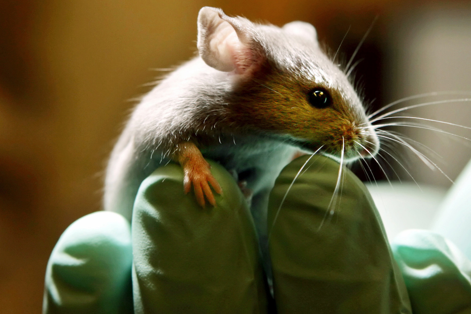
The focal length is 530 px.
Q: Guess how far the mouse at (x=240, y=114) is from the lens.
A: 74 millimetres.
